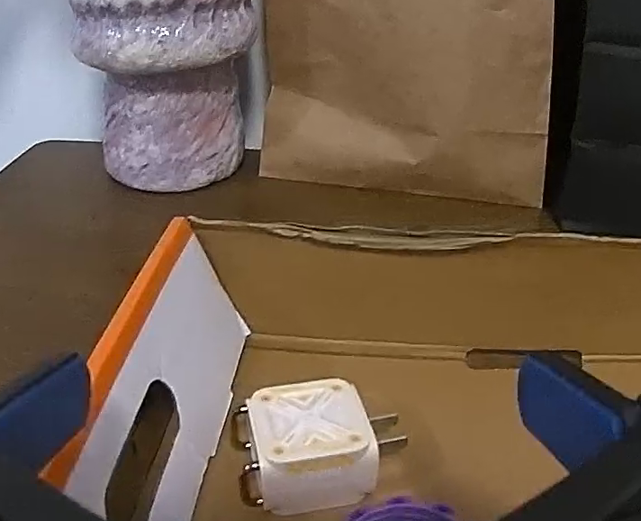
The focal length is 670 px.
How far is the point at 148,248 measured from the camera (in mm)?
414

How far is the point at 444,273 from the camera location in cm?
30.1

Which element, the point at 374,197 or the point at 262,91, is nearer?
the point at 374,197

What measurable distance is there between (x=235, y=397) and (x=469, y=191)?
24.6 cm

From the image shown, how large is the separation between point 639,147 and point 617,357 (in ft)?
0.52

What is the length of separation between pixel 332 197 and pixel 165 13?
6.78 inches

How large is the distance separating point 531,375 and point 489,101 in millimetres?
339

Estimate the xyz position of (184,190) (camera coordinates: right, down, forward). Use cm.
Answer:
(-9.9, -5.0, 47.7)

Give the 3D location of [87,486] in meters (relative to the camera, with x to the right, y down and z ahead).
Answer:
(-0.068, 0.068, 0.184)

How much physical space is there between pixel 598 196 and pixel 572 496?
0.39 meters

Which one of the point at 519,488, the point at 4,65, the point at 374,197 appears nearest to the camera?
the point at 519,488

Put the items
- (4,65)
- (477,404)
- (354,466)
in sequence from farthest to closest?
(4,65)
(477,404)
(354,466)

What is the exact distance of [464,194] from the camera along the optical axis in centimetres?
46.7

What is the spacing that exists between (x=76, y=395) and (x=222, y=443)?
0.502 feet

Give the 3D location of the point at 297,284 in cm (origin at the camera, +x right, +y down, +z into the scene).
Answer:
(-1.1, 1.1, 31.0)

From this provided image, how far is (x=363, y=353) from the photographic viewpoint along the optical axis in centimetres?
32.4

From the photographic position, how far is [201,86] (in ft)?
1.48

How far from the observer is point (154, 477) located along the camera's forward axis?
220 millimetres

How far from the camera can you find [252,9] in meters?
0.45

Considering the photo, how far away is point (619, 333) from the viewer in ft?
1.02

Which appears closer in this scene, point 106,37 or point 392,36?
point 106,37

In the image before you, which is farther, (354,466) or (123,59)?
(123,59)

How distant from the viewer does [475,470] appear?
0.26m
